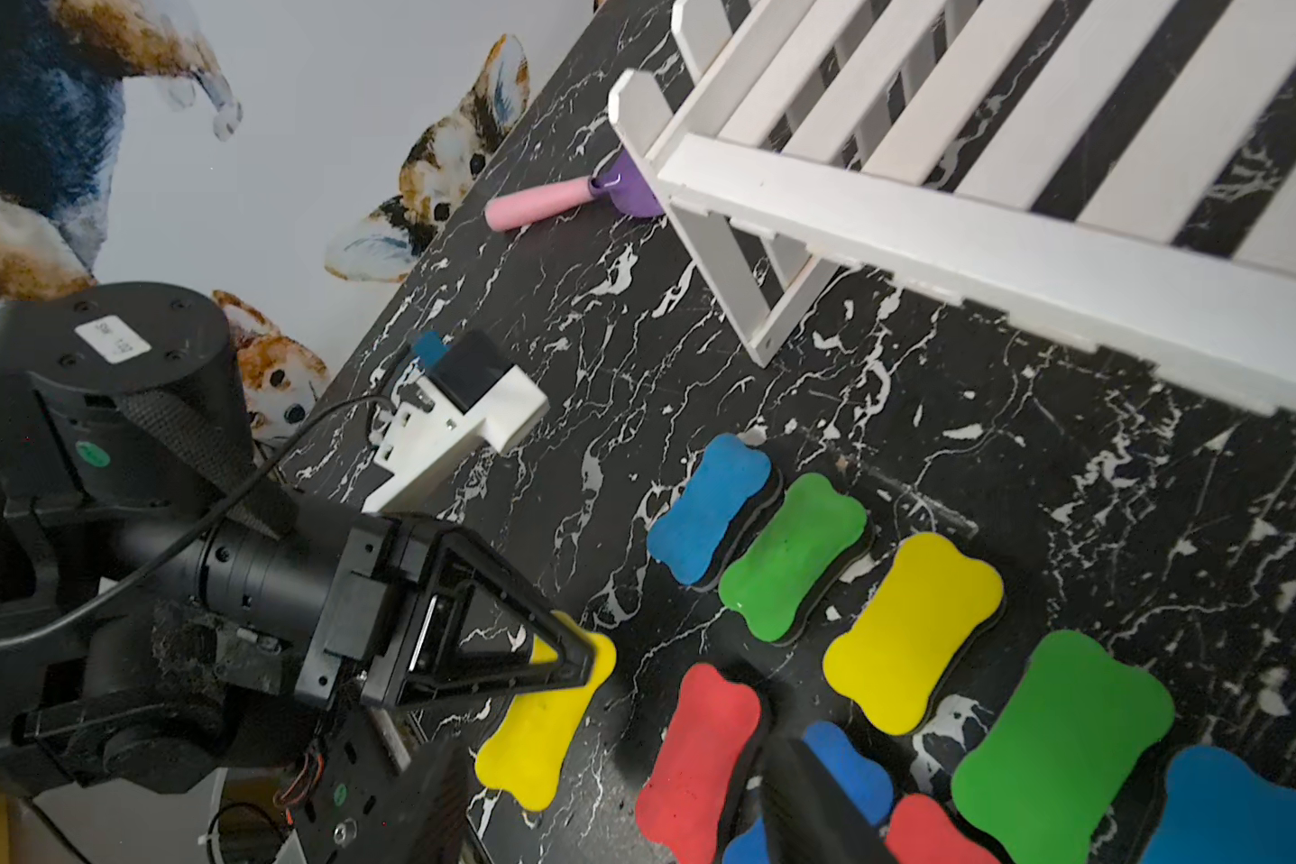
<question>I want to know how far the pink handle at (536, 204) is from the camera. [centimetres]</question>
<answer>49.1 cm</answer>
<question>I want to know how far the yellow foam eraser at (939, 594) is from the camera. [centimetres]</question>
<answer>23.5 cm</answer>
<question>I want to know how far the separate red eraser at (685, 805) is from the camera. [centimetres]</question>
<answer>25.4 cm</answer>
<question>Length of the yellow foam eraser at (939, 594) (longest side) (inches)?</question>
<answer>2.7 in</answer>
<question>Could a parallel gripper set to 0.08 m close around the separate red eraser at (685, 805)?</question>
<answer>yep</answer>
